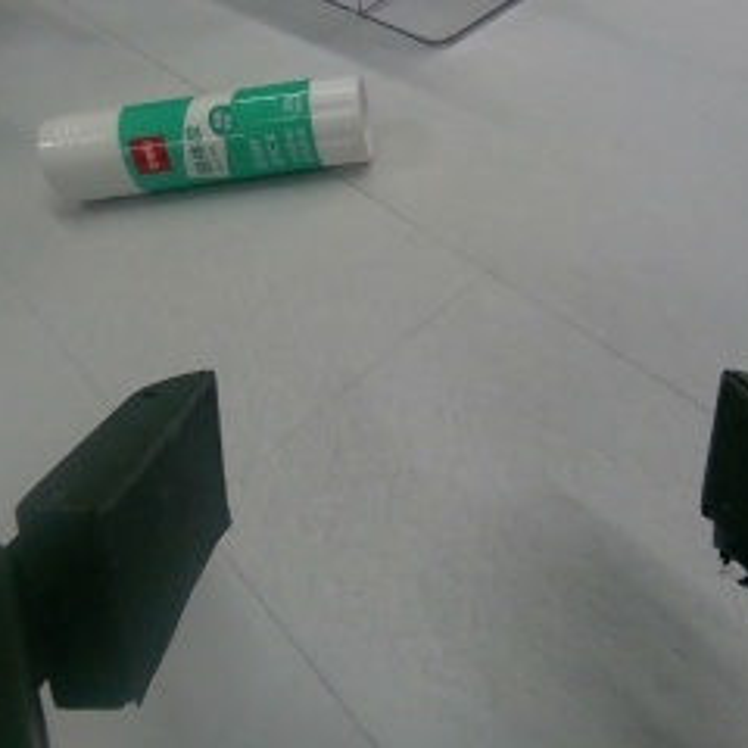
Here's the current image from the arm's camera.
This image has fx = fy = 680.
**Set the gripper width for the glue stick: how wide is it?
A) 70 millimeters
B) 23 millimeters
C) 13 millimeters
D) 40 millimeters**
B

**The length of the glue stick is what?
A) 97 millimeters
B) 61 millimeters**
A

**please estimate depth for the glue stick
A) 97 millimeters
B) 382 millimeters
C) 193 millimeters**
C

